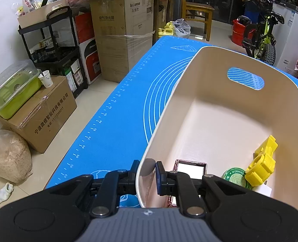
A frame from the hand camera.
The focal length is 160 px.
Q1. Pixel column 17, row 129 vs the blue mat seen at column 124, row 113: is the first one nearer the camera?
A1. no

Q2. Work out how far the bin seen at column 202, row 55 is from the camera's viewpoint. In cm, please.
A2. 24.6 cm

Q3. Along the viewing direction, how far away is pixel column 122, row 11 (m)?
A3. 0.696 m

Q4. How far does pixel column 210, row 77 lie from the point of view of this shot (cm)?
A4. 28.7 cm

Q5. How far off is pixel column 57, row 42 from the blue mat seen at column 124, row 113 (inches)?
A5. 36.5 in

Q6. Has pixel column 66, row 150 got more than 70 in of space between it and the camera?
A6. no

